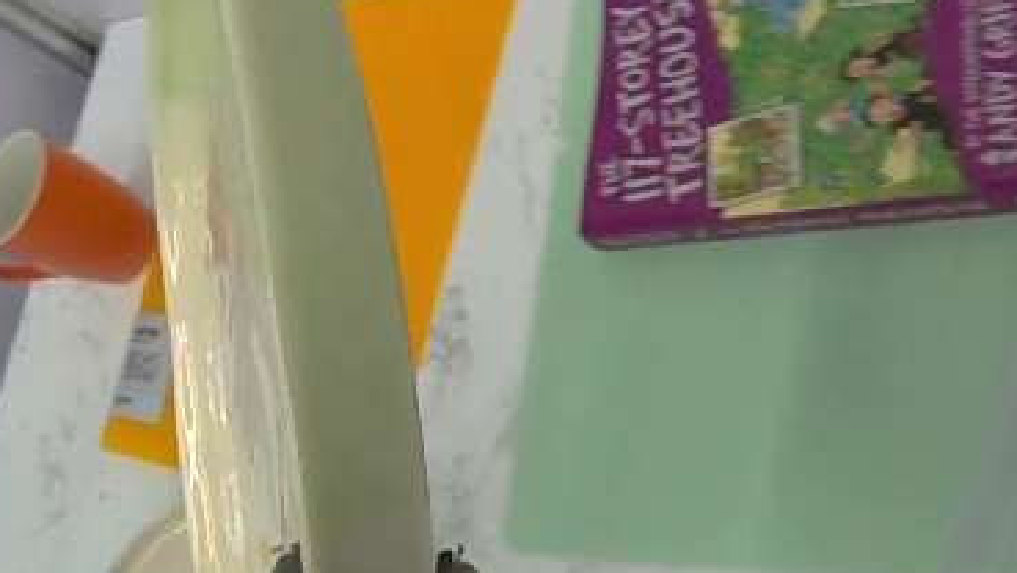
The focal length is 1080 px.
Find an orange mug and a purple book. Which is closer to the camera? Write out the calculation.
Orange mug: pixel (50, 216), depth ≈ 68.3 cm
Purple book: pixel (858, 70), depth ≈ 43.0 cm
Depths: 43.0 < 68.3
Closer to the camera: purple book
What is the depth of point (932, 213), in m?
0.413
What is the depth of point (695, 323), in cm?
47.6
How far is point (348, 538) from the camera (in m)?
0.108
